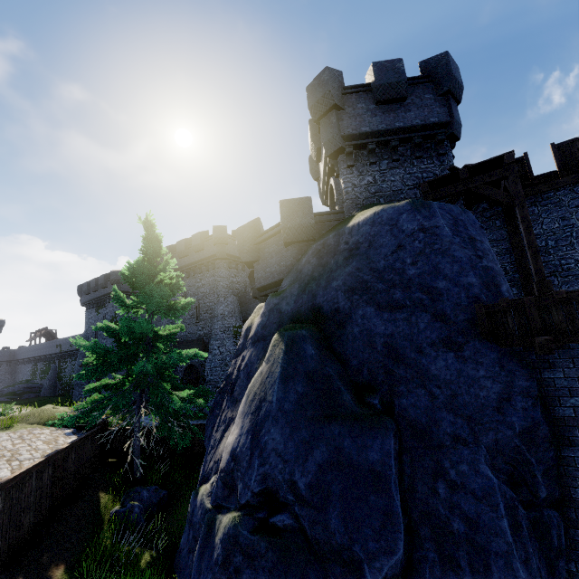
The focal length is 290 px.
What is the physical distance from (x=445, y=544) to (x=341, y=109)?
1480 cm

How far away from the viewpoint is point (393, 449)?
231 inches

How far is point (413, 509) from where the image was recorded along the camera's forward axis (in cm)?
547

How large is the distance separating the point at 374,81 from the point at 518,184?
7.44 metres

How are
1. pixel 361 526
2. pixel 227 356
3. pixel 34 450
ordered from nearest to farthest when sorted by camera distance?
pixel 361 526 → pixel 34 450 → pixel 227 356

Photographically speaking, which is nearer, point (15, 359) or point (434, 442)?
point (434, 442)

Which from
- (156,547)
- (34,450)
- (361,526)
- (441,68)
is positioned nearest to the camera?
(361,526)

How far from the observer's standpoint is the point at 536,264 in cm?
905

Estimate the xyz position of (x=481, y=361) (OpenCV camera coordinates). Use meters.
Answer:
(4.26, 1.59, 6.42)

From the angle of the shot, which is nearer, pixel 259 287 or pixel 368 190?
pixel 368 190

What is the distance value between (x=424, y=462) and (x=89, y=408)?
1035cm

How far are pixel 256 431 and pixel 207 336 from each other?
2278 centimetres

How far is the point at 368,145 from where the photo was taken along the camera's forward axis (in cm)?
1278

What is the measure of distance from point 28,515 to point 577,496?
12.3m

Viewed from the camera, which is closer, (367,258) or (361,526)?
(361,526)

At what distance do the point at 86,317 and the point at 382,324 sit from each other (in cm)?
4876

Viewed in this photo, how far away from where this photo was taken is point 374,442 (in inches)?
235

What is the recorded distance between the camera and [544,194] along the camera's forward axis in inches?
467

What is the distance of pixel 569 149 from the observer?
12328 millimetres

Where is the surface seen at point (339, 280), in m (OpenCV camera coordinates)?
(1.59, -0.30, 9.16)

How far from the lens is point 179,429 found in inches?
424

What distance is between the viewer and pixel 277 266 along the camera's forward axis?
1310 cm

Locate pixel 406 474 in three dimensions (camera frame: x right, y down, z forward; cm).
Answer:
(233, 368, 576)
